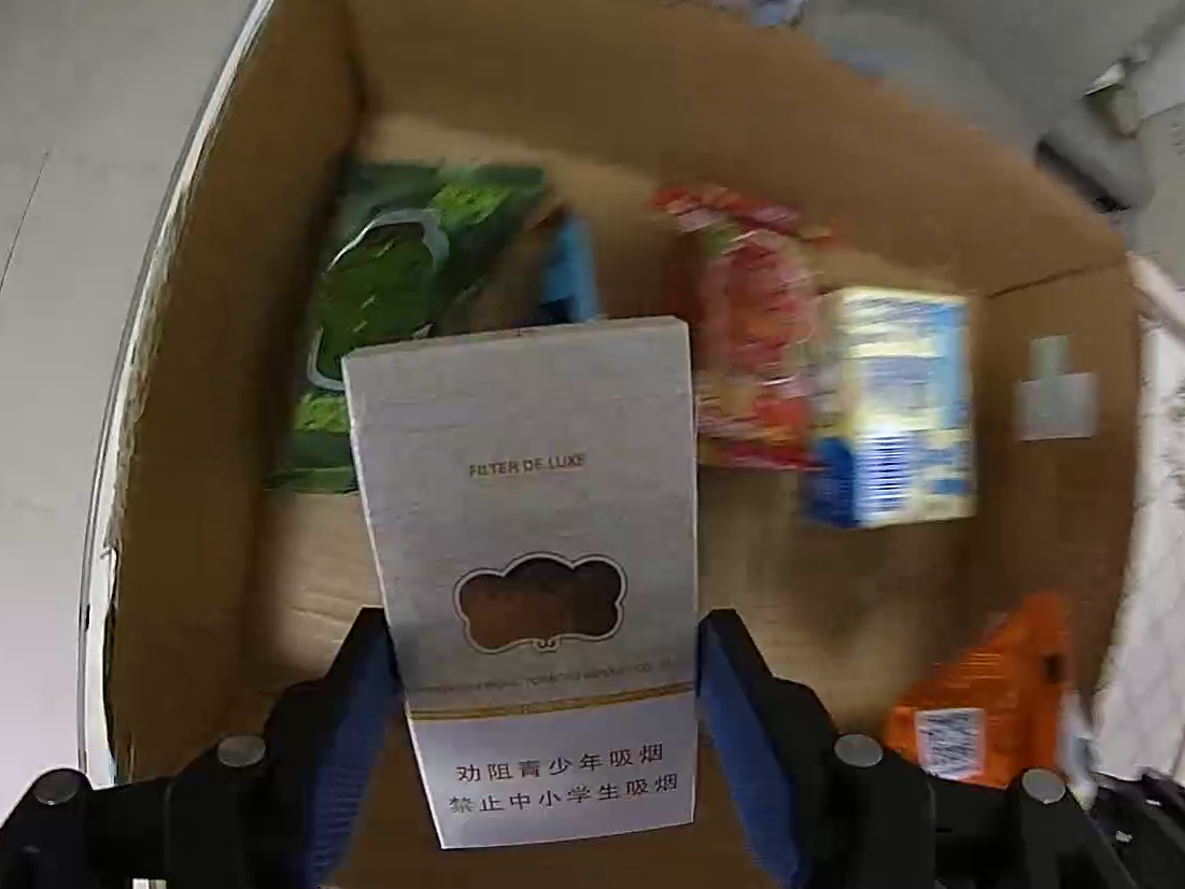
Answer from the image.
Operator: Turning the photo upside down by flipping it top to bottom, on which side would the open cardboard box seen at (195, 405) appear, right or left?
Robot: left
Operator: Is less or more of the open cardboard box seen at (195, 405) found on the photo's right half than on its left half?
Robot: less
